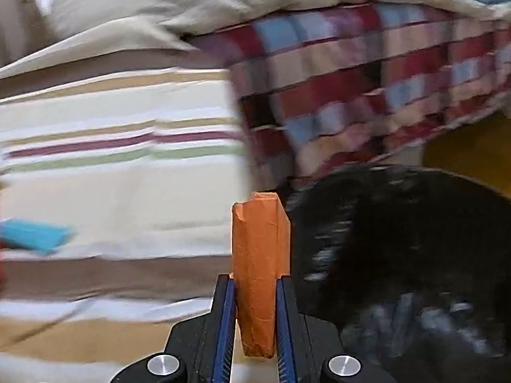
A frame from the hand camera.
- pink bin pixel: Not in the image.
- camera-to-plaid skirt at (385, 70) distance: 74.2 centimeters.
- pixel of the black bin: (438, 283)
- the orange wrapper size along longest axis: 5.1 centimeters.
